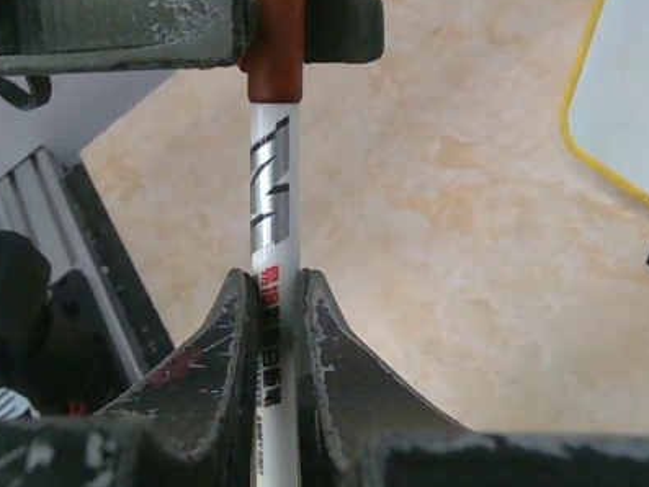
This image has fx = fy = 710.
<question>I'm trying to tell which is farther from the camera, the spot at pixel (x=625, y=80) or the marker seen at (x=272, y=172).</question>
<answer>the spot at pixel (x=625, y=80)</answer>
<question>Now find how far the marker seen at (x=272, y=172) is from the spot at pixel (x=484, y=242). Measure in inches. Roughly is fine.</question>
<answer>approx. 13 in</answer>
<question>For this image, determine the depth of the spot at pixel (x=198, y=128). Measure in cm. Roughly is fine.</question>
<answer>approx. 64 cm</answer>
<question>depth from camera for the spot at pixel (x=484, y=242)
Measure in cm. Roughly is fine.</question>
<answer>approx. 45 cm</answer>
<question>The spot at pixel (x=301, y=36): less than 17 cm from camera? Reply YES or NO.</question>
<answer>YES</answer>
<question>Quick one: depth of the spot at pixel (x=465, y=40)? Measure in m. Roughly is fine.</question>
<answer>approx. 0.56 m</answer>
